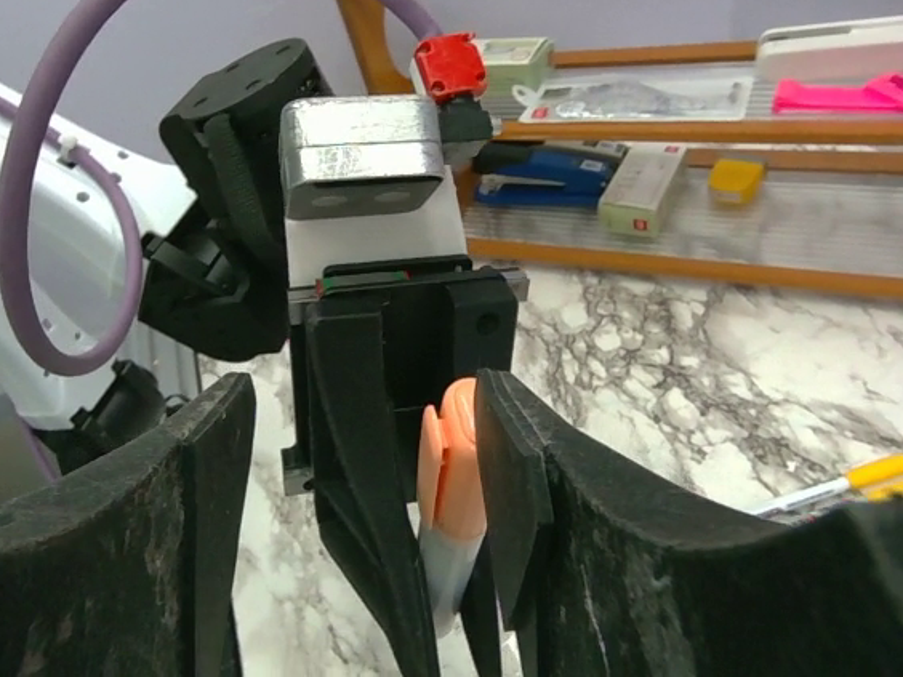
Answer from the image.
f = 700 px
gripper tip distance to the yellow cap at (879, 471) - 0.44 m
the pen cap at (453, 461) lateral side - Right
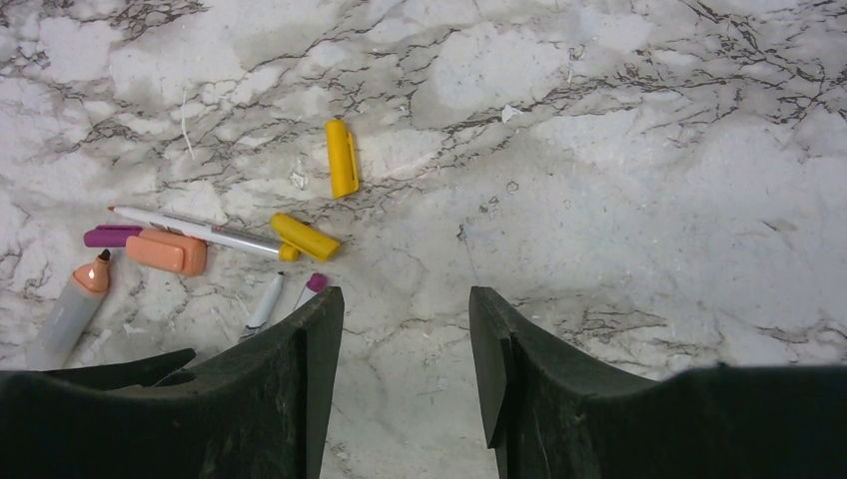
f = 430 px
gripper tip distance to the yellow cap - 0.11 m
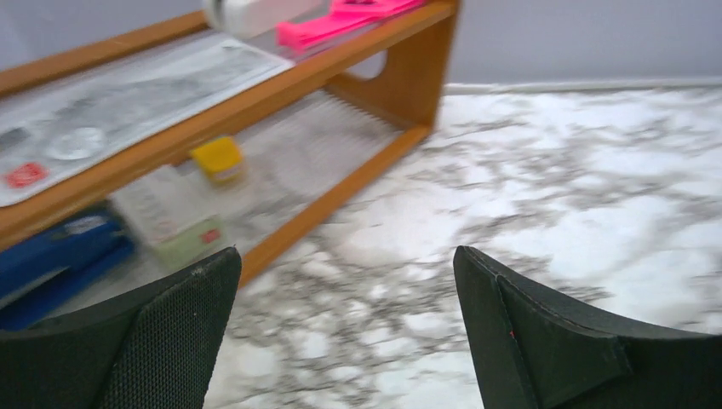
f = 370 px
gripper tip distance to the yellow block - 0.27 m
